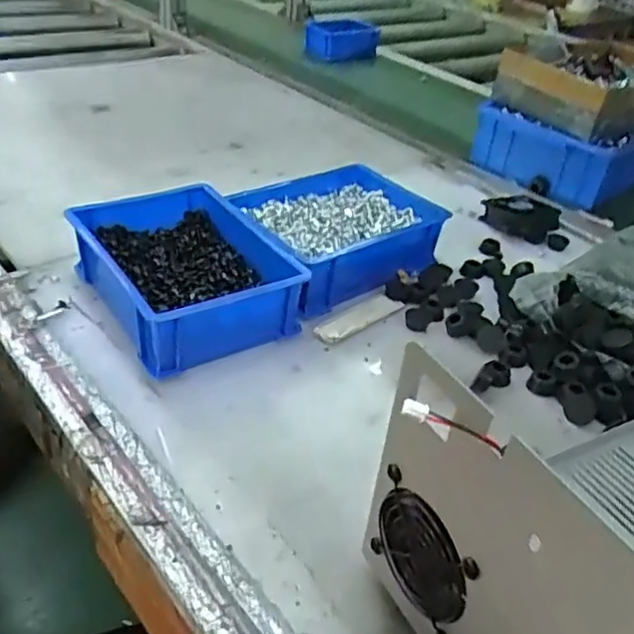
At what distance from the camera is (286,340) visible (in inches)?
22.73

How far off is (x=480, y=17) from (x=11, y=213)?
1677mm

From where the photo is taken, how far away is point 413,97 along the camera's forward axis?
134.8cm

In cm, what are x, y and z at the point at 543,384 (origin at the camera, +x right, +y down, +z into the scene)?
(19.0, 5.6, 55.4)

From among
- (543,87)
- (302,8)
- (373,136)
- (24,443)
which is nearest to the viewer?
(543,87)

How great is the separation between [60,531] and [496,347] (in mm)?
1047

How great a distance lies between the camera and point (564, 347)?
0.577m

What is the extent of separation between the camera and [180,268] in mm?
612

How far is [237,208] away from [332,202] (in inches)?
4.66

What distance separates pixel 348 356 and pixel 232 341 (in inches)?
3.98

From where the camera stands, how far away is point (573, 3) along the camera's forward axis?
224.8cm

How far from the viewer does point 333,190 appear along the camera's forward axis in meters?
0.733

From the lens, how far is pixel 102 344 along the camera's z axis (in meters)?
0.556

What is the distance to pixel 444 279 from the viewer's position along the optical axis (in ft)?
2.229

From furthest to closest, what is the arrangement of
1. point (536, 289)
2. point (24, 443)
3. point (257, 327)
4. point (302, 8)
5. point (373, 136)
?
point (302, 8)
point (24, 443)
point (373, 136)
point (536, 289)
point (257, 327)

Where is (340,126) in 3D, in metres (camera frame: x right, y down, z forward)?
(0.037, -0.305, 1.059)

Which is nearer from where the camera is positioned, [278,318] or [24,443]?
[278,318]

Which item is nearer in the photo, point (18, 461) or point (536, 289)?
point (536, 289)

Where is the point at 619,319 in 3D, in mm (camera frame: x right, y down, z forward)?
(271, 2, 593)

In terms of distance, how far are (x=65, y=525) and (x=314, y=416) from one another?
98.8cm

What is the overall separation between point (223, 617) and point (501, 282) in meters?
0.444

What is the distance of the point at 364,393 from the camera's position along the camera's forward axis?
0.538m

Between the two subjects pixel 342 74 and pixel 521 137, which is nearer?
pixel 521 137
